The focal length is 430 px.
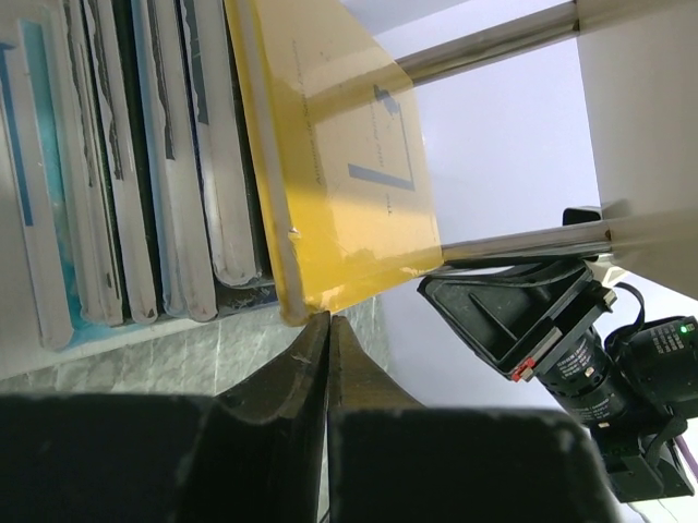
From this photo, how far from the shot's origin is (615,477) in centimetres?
34.4

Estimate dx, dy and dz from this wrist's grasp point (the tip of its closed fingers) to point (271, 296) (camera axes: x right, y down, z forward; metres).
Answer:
(-0.028, -0.003, 0.042)

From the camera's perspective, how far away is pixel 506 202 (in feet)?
2.406

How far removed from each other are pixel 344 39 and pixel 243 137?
0.102 meters

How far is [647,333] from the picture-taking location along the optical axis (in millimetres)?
325

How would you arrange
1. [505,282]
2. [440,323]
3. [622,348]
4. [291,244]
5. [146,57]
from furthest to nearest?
[440,323] → [622,348] → [505,282] → [146,57] → [291,244]

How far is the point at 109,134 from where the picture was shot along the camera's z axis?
0.597 ft

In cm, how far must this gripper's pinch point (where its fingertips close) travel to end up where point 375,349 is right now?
62.0

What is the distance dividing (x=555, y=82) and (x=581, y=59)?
43.1cm

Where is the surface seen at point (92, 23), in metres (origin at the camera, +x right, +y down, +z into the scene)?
(-0.110, -0.104, 0.182)

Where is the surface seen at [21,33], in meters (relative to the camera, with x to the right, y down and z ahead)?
(-0.154, -0.109, 0.200)

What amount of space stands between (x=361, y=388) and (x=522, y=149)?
2.391 ft

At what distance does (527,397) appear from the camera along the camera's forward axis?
0.765 metres

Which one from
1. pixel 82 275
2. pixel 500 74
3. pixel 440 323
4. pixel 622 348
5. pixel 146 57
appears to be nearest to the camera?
pixel 146 57

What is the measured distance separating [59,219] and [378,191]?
0.156 metres

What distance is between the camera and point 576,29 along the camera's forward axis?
298 millimetres

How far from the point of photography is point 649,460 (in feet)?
1.095

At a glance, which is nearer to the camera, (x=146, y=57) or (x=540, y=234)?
(x=146, y=57)

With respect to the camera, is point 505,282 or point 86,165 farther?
point 505,282

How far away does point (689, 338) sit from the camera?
0.303 metres

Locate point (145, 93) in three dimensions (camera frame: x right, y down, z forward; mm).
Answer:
(-84, -71, 176)

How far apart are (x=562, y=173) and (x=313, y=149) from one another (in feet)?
2.132

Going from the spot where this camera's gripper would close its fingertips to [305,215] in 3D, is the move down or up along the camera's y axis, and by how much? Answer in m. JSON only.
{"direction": "up", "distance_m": 0.035}

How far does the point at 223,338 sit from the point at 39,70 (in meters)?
0.269

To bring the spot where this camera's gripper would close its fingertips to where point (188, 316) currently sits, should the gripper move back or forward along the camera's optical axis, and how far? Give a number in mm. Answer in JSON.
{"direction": "forward", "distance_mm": 22}

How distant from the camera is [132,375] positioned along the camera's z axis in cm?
31.9
